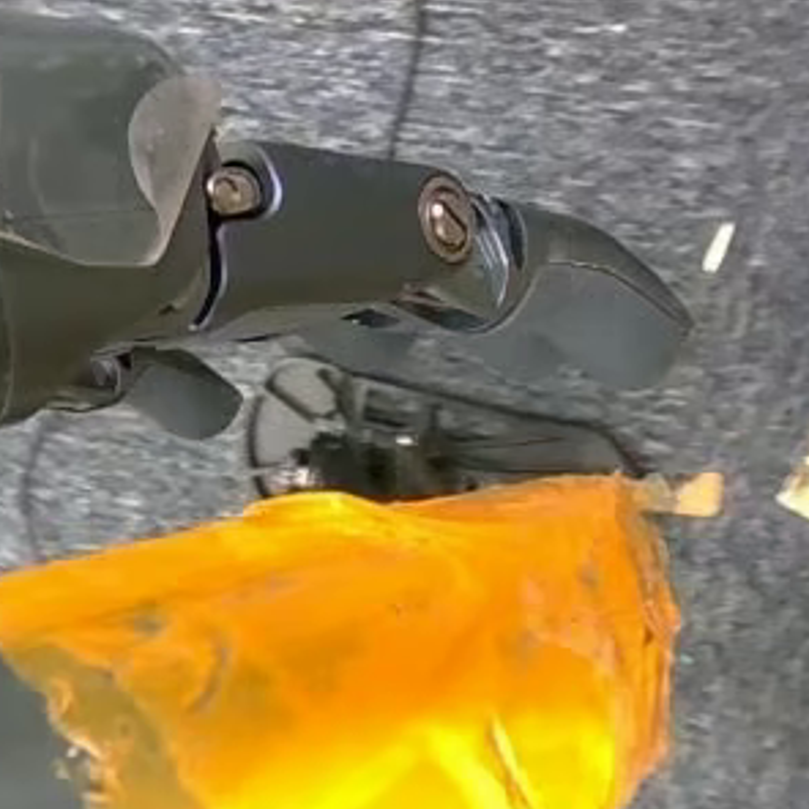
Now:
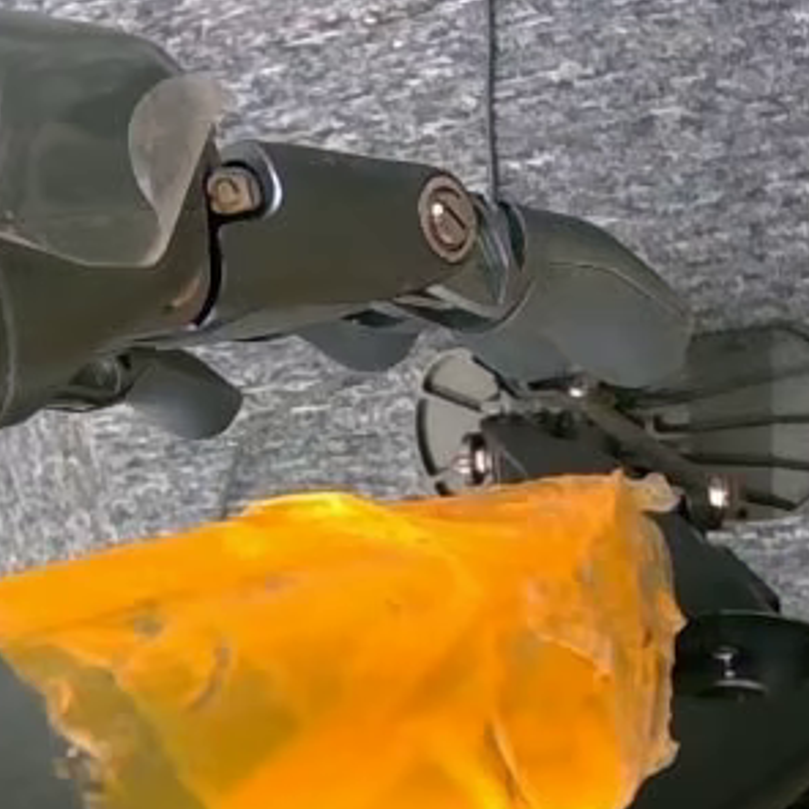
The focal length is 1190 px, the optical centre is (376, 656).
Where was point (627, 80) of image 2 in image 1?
[522, 163]
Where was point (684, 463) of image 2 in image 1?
hidden
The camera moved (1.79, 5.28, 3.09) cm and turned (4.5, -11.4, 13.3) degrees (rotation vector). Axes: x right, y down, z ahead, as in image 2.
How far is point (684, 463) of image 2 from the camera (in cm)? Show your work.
Match in image 1: hidden, so can't triangulate
Depth ≈ 62.8 cm
